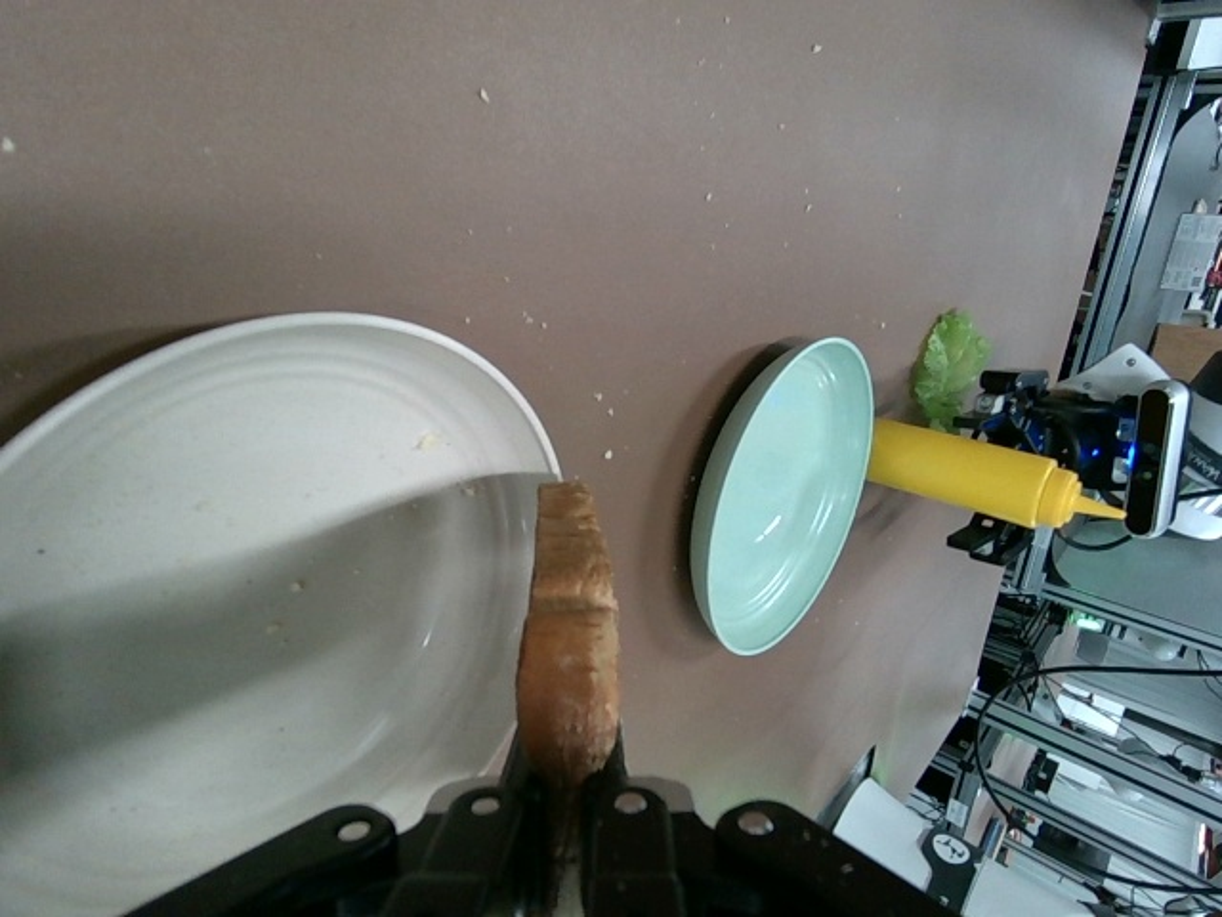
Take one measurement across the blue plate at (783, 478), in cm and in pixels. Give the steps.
Real size ≈ 19.6 cm
Opposite edges: (728, 648), (831, 338)
Apparent size = √((831 - 728)² + (648 - 338)²) = 327 px
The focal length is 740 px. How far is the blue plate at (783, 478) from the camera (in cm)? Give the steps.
Depth = focal length × real size / apparent size = 740 × 19.6 / 327 = 44.4 cm
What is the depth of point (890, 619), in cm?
81.3
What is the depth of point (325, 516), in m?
0.225
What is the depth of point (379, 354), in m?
0.215
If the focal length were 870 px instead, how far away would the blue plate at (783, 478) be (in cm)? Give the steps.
Depth = focal length × real size / apparent size = 870 × 19.6 / 327 = 52.1 cm
